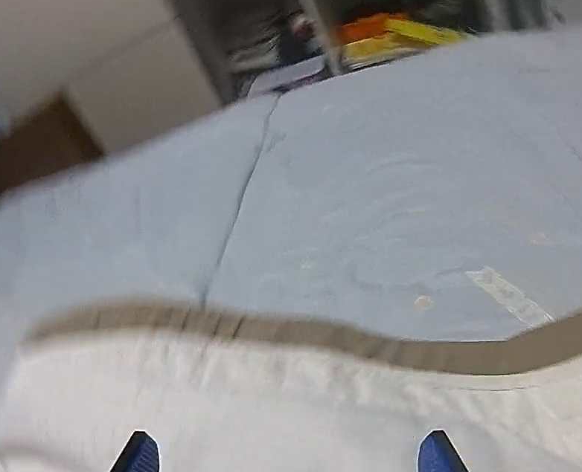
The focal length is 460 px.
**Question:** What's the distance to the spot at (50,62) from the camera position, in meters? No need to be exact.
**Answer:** The spot at (50,62) sits about 1.42 meters away.

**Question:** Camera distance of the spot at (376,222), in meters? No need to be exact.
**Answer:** The camera is 0.44 meters from the spot at (376,222).

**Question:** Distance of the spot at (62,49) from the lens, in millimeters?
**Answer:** The camera is 1384 millimeters from the spot at (62,49).

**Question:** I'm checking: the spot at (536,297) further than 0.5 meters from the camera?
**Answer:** No.

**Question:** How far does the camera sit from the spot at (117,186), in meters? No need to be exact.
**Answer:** It's 0.81 meters away.

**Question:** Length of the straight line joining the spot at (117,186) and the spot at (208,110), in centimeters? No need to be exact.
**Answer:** Roughly 73 centimeters in a straight line.

